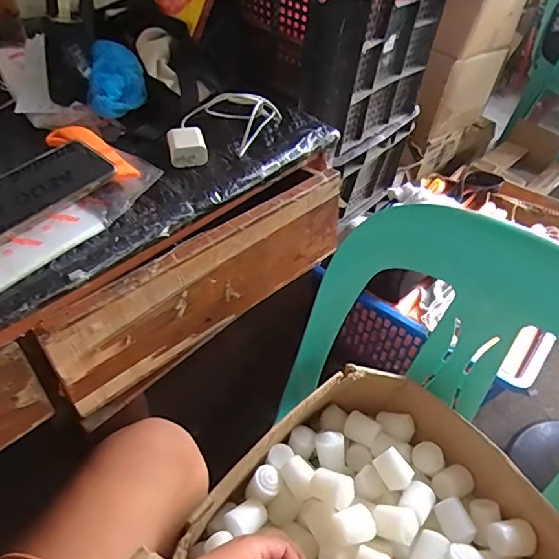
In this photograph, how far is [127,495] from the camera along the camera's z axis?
0.509m

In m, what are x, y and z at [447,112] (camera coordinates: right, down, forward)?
(0.521, -0.518, 1.511)

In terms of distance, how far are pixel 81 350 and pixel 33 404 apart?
71mm

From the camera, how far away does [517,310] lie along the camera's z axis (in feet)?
1.902

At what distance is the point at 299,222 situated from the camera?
634 millimetres

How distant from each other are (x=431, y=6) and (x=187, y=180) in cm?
55.1

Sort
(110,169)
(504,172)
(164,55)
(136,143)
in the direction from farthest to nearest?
(504,172)
(164,55)
(136,143)
(110,169)

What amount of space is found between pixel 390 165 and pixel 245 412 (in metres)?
0.590

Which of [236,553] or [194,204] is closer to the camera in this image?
[236,553]

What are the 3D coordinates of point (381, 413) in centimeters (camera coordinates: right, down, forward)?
(14.4, 18.9, 69.1)

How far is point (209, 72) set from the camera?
0.709 metres

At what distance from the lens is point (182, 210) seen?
1.751 ft

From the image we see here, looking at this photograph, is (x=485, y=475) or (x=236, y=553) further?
(x=485, y=475)

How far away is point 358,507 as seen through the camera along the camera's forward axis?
0.574 meters

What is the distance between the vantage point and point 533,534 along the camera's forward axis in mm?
557

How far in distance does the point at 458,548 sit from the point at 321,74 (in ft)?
2.143

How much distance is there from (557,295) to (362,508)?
1.084ft

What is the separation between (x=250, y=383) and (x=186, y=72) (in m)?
0.498

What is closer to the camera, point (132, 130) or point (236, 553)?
point (236, 553)

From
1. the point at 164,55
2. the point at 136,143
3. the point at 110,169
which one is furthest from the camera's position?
the point at 164,55

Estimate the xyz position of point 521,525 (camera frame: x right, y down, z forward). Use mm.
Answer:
(280, 283, 565)

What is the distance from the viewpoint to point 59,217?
19.24 inches

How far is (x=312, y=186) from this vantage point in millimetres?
622
